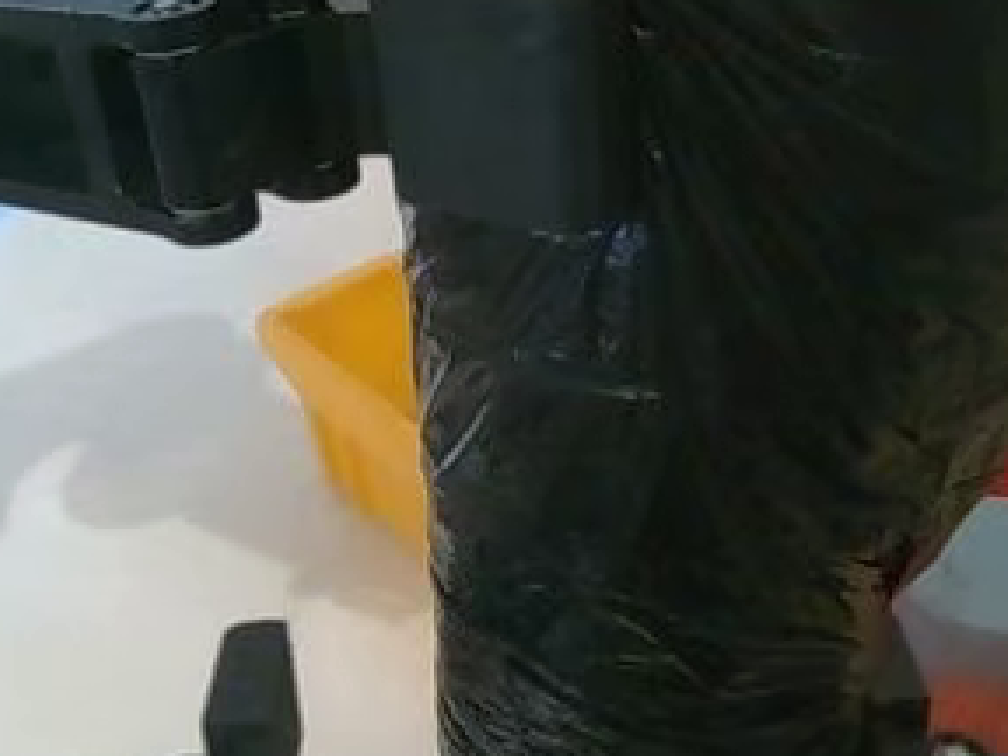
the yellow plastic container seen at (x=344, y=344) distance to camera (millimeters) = 533
